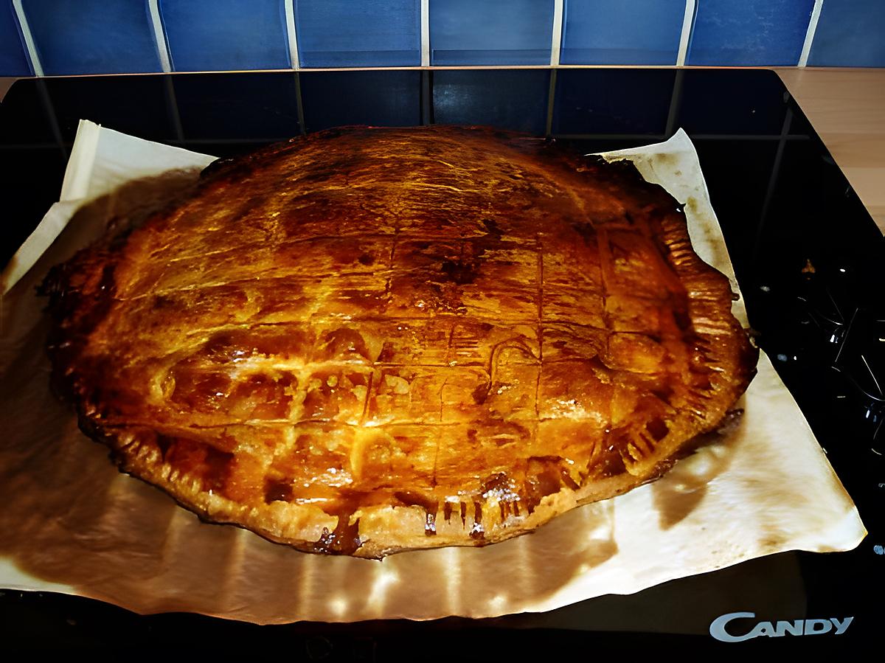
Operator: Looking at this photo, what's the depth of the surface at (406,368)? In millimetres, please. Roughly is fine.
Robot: 589
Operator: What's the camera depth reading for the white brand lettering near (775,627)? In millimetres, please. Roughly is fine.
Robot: 543
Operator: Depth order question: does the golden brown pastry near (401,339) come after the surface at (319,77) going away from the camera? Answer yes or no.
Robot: no
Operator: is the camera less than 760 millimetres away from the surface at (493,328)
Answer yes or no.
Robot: yes
